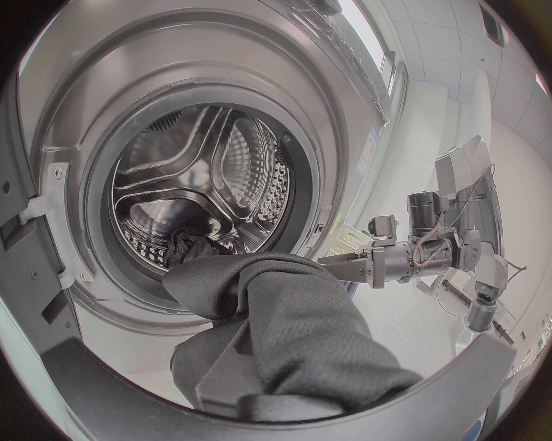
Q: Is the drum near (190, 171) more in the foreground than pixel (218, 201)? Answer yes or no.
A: yes
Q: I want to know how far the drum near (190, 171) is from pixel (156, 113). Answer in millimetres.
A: They're about 306 millimetres apart.
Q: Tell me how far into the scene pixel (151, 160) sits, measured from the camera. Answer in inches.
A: Roughly 11.3 inches from the viewpoint.
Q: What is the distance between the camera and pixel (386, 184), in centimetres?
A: The camera is 179.1 centimetres from pixel (386, 184).
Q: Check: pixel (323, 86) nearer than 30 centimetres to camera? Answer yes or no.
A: yes
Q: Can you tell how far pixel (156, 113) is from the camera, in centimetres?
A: About 7.9 centimetres.
